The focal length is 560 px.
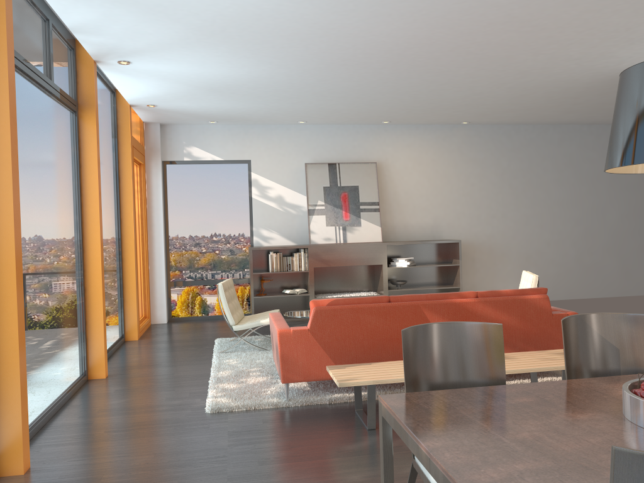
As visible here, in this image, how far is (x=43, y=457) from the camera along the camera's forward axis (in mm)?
3598

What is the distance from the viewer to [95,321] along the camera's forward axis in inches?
217

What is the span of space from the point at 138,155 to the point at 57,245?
11.6 feet

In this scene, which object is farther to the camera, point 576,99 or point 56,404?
point 576,99

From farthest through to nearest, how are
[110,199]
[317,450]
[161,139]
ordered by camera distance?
[161,139] > [110,199] > [317,450]

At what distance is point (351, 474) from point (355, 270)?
5587 millimetres

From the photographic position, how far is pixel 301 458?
3.46 m

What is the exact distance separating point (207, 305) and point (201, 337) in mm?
1602

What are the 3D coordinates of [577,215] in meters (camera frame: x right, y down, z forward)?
(4.60, -0.38, 10.06)

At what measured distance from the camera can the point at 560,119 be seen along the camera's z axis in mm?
9460

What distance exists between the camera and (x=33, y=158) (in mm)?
4251

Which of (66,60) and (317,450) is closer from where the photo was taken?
(317,450)

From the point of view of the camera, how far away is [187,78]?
20.6ft

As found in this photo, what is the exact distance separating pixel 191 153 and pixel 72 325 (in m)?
4.38

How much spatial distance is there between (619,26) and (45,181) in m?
5.13

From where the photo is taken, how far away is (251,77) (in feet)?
20.6

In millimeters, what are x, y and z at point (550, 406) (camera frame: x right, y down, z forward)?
(878, 653, 2143)

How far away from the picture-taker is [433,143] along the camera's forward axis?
961 cm

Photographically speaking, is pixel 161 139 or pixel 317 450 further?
pixel 161 139

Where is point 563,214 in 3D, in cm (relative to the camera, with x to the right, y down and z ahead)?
(435, -39, 1002)

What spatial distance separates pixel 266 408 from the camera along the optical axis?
4.44 metres

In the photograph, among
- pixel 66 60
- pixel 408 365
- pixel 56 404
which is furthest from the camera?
pixel 66 60

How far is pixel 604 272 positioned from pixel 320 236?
534 centimetres
